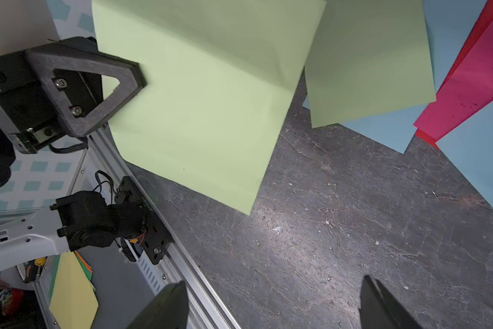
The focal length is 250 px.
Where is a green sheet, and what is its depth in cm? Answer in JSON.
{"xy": [215, 29], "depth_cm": 16.9}
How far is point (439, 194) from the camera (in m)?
0.279
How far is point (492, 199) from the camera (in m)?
0.256
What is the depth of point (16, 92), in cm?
18.5
